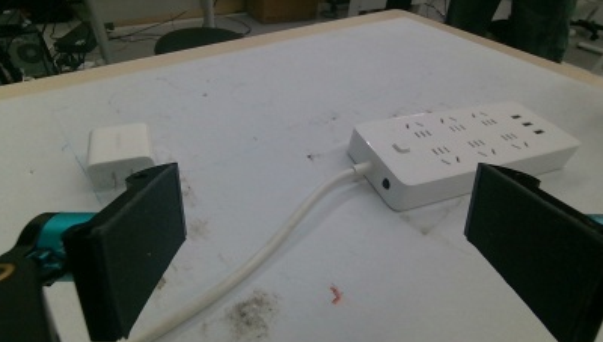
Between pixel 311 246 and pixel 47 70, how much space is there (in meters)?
1.61

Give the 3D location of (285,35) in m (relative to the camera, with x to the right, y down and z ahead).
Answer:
(-0.027, -0.228, 0.550)

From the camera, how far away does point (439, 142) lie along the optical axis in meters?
0.29

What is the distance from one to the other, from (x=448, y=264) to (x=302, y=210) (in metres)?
0.11

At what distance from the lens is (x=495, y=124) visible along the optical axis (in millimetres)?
330

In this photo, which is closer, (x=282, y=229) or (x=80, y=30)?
(x=282, y=229)

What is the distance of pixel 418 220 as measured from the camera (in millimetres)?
260

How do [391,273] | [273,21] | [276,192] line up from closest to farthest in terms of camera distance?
[391,273], [276,192], [273,21]

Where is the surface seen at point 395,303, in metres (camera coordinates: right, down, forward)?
(0.059, 0.084, 0.206)

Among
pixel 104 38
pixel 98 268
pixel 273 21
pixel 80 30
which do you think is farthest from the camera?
pixel 273 21

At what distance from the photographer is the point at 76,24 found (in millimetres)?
2077

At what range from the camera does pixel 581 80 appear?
1.719 ft

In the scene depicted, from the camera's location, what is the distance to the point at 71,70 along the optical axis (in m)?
1.63

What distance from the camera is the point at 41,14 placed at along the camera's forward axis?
6.628 ft

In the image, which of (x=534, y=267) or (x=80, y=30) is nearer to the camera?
(x=534, y=267)

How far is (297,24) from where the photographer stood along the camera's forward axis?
2639 mm

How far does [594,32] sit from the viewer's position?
10.557 ft

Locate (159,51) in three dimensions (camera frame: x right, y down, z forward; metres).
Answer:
(-0.446, -0.373, 1.015)

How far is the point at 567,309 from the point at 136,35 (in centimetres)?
254.4

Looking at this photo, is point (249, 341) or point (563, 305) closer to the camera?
point (563, 305)

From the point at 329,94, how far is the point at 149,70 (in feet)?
0.74

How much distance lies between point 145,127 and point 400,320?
23.9 centimetres

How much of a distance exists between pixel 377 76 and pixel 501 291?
1.053 feet
